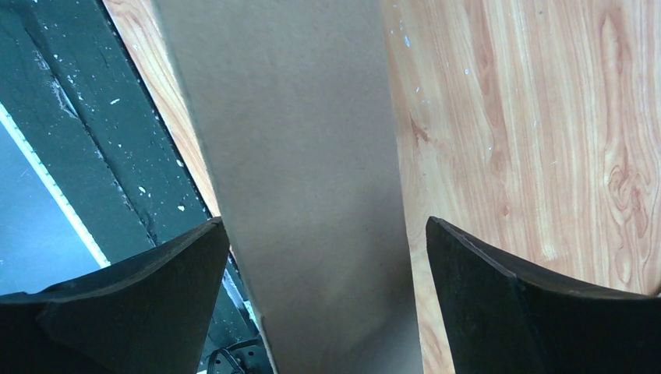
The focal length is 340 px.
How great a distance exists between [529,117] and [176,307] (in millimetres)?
293

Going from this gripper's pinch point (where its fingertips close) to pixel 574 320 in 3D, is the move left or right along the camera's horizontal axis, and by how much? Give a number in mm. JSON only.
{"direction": "right", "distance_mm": 46}

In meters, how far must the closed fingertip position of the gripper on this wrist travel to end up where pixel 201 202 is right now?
0.195

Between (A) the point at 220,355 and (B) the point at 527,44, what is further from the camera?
(A) the point at 220,355

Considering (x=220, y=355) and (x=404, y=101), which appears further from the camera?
(x=220, y=355)

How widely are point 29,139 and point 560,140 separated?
0.456 meters

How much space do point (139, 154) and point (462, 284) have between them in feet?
0.949

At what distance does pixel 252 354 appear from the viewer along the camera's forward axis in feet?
1.215

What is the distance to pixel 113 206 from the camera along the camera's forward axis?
0.308 metres

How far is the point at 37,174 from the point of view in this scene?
299 millimetres

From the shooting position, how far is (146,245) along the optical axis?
0.321 meters

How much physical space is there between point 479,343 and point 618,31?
29.0cm

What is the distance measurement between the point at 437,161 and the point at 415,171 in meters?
0.020

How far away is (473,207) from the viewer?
30.6 centimetres

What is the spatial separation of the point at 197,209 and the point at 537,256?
1.081ft

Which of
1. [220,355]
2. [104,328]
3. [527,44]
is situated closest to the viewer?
[104,328]

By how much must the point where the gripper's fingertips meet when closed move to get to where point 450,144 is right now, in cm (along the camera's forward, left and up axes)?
(13.7, -11.2, 5.3)

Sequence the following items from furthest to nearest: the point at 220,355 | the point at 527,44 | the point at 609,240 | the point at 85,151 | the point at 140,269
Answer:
1. the point at 220,355
2. the point at 609,240
3. the point at 85,151
4. the point at 527,44
5. the point at 140,269

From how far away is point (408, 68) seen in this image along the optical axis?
265mm

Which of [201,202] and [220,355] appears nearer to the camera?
[201,202]

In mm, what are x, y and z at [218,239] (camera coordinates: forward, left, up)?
(128, 42, -21)

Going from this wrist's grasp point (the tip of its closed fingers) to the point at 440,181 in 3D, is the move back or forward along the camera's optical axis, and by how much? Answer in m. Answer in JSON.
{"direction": "forward", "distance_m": 0.148}

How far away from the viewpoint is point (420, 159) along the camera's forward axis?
291 millimetres

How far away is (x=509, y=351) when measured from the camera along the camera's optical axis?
0.243ft

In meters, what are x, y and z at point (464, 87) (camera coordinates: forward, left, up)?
(0.269, -0.111, 0.079)

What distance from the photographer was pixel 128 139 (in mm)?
289

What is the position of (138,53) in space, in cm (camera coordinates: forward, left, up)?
(26.5, 15.1, 10.6)
